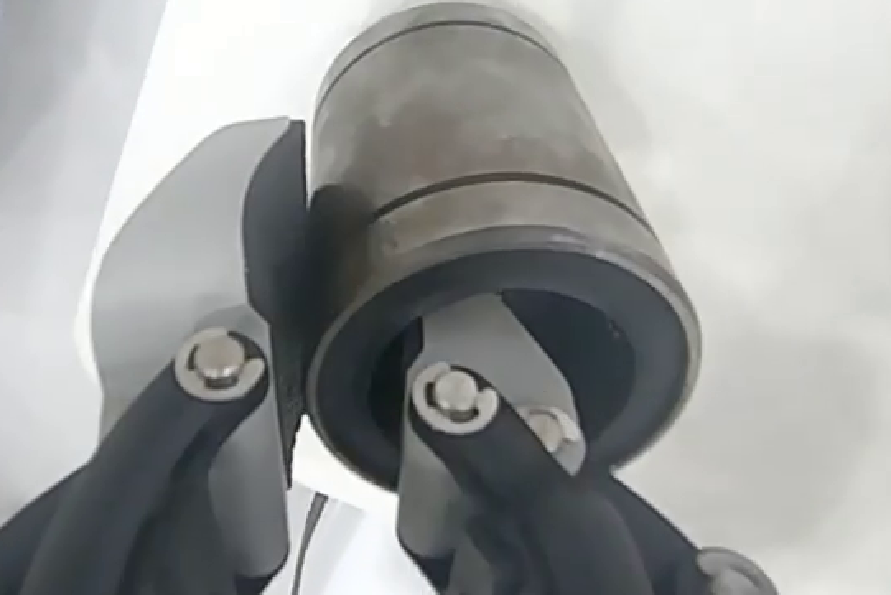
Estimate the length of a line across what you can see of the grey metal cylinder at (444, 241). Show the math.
Real span ≈ 4.8 cm
Edge pixels: (305, 252), (650, 225)
Span in the image = √((650 - 305)² + (252 - 225)²) = 346 px
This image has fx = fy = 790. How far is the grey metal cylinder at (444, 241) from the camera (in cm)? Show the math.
Depth = focal length × real span / span in the image = 790 × 4.8 / 346 = 11.0 cm
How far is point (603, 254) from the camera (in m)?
0.10
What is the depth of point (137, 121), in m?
0.18
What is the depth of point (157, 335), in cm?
9.6
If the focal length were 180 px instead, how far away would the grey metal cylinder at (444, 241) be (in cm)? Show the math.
Depth = focal length × real span / span in the image = 180 × 4.8 / 346 = 2.5 cm
